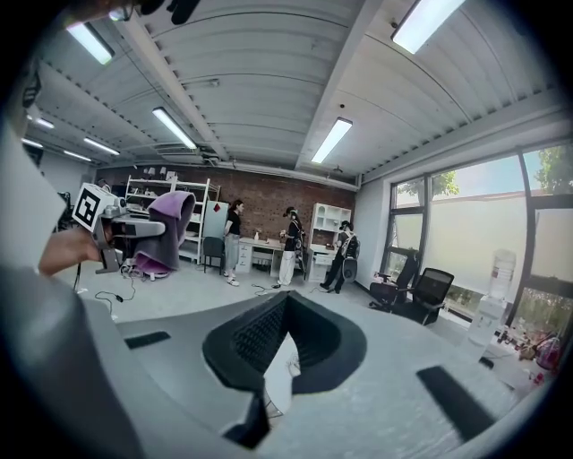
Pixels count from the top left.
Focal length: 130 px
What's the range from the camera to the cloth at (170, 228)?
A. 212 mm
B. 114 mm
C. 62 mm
A
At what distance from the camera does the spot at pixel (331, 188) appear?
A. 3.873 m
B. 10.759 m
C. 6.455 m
A
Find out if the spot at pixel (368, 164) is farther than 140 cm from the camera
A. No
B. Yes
B
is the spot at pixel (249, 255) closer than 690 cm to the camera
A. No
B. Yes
B
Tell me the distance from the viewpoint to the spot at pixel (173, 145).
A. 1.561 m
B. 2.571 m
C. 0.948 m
B
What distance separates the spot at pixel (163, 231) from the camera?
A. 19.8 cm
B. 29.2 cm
A
